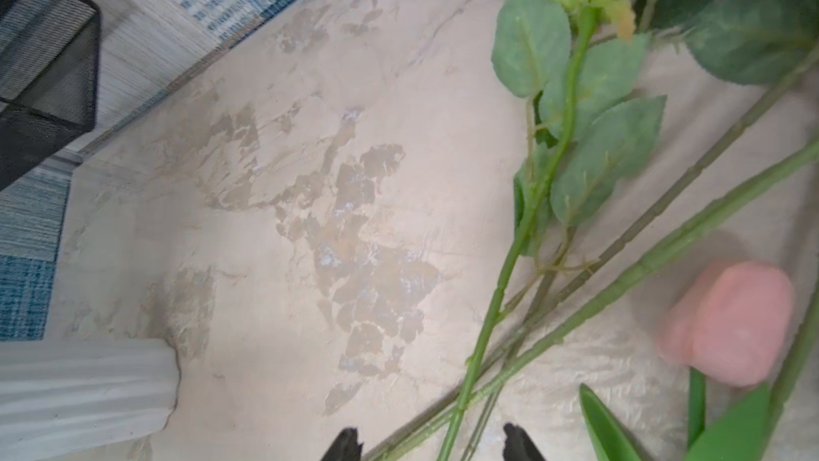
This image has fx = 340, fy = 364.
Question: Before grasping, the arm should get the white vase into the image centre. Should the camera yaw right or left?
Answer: left

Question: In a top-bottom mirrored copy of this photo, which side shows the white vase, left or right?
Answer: left

